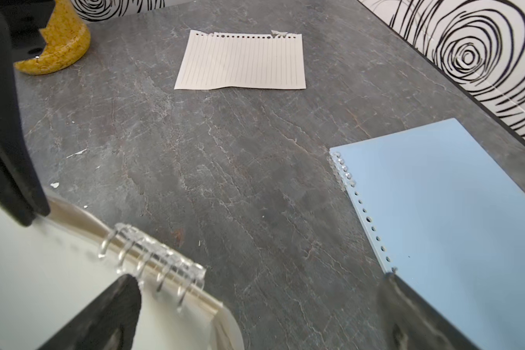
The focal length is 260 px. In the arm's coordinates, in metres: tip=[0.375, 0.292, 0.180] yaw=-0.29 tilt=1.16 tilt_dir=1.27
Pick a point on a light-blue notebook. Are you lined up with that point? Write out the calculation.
Light-blue notebook: pixel (478, 228)
Spot straight below the gripper: (255, 333)
Error right in the image ~ 0.227 m
Error up in the image ~ 0.082 m
Image right, in the arm's axes = (cos(yaw), sin(yaw)) = (cos(-0.29), sin(-0.29)) = (0.958, -0.286)
Image up, in the arm's axes = (-sin(yaw), cos(yaw)) = (0.286, 0.958)
Move = error right * image right + error up * image up = 0.227 * (0.958, -0.286) + 0.082 * (0.286, 0.958) = (0.241, 0.014) m
New position = tip + move = (0.375, 0.292) + (0.241, 0.014) = (0.616, 0.306) m
Length of the move = sqrt(0.241**2 + 0.014**2) = 0.241 m
Lined up (within 0.02 m)? 0.241 >= 0.02, so no
